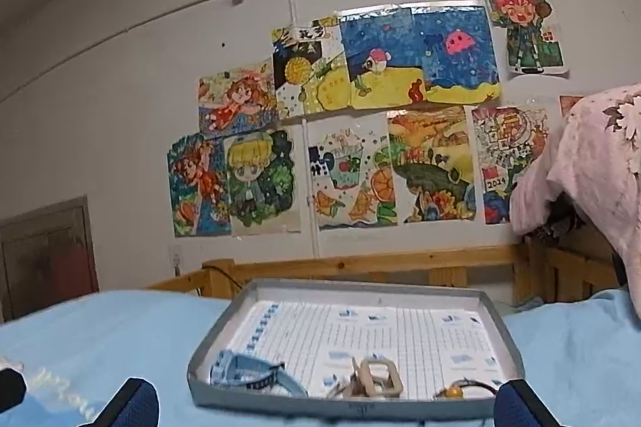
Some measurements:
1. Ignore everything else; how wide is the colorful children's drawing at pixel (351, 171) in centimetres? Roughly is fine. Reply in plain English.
26cm or so.
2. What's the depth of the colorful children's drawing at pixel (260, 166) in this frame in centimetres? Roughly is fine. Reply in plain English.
Maybe 136cm.
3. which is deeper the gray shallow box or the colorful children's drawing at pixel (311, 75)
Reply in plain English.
That would be the colorful children's drawing.
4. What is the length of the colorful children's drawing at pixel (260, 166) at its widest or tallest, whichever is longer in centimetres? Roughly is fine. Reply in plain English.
I'd guess 35cm.
